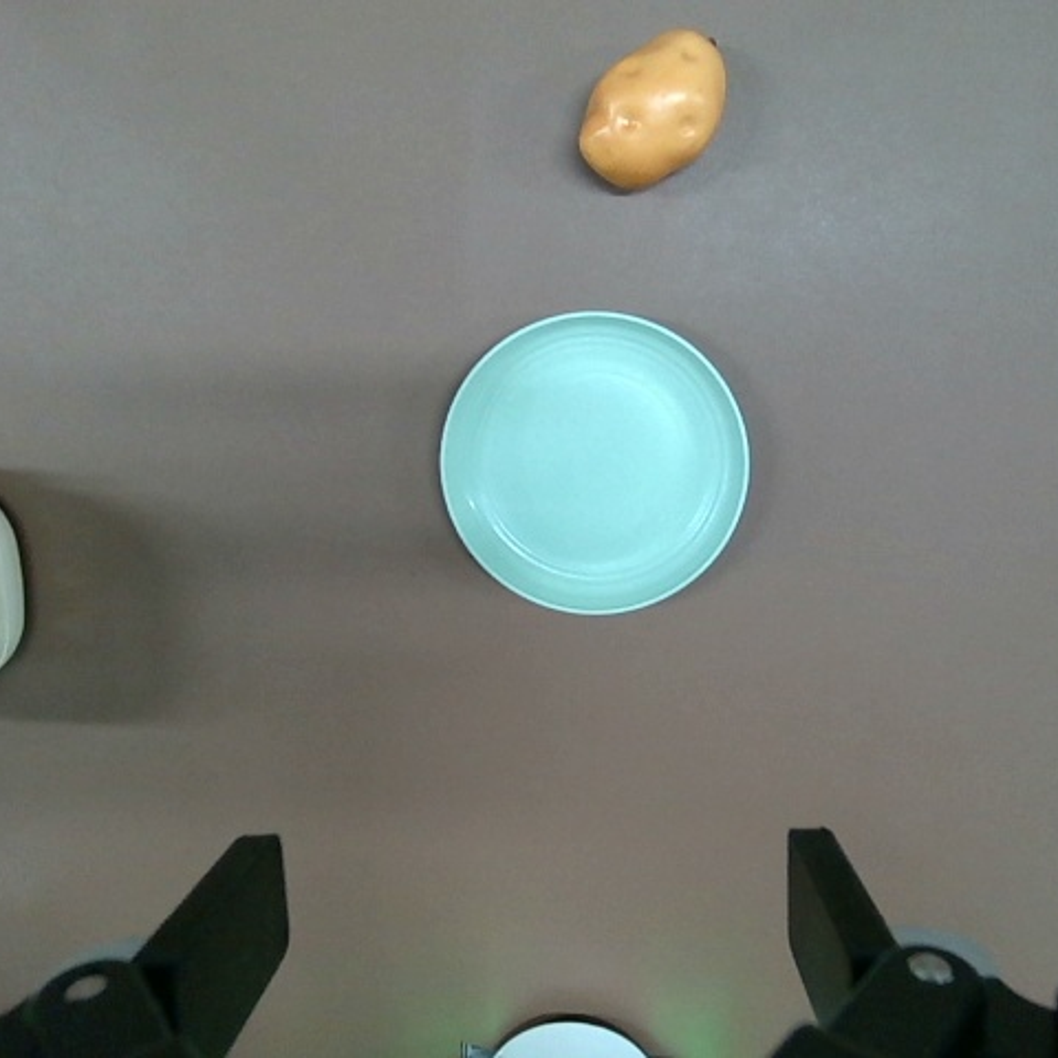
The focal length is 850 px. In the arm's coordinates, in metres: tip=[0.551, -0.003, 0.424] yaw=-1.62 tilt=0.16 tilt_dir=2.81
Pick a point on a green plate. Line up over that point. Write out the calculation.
Green plate: at (596, 450)
Spot straight below the gripper: (613, 436)
Gap right in the image ≈ -0.011 m
Gap up in the image ≈ -0.010 m
Image right, in the arm's axes = (cos(yaw), sin(yaw)) = (cos(-1.62), sin(-1.62)) = (-0.049, -0.999)
Image up, in the arm's axes = (-sin(yaw), cos(yaw)) = (0.999, -0.049)
Move = gap right * image right + gap up * image up = -0.011 * (-0.049, -0.999) + (-0.010) * (0.999, -0.049) = (-0.009, 0.011) m
Goal = tip + move = (0.551, -0.003) + (-0.009, 0.011) = (0.542, 0.008) m
Distance to move = sqrt((-0.009)^2 + 0.011^2) = 0.014 m
Lined up already (within 0.02 m)? 0.014 < 0.02, so yes
